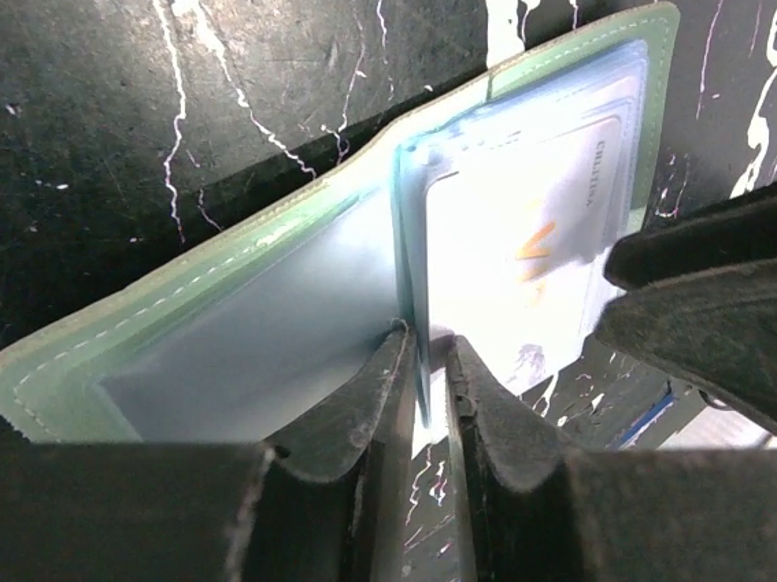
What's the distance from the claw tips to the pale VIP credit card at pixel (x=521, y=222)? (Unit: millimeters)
approx. 38 millimeters

